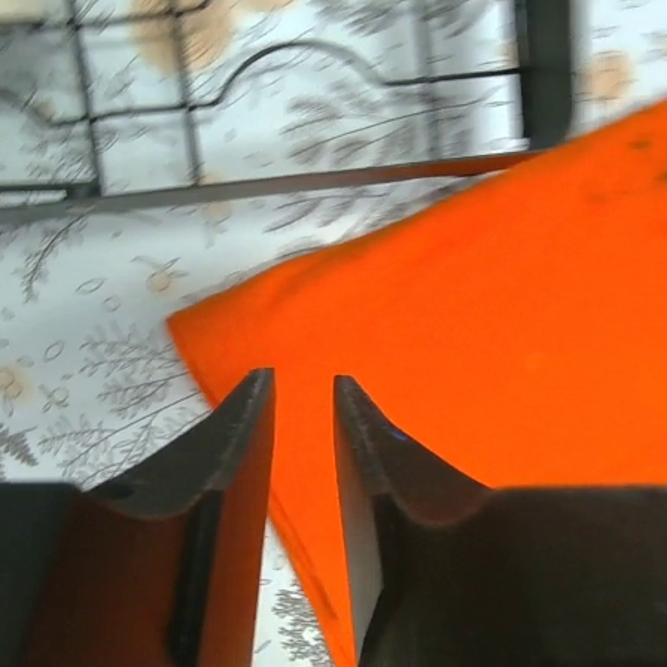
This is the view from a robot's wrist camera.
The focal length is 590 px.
Q: Forward distance along the tool axis, fingertips to the cloth at (578, 320), in cm?
A: About 7.4 centimetres.
Q: Relative to my fingertips, how far to the side is the cloth at (578, 320), in cm?
A: Right: 11.5 centimetres.
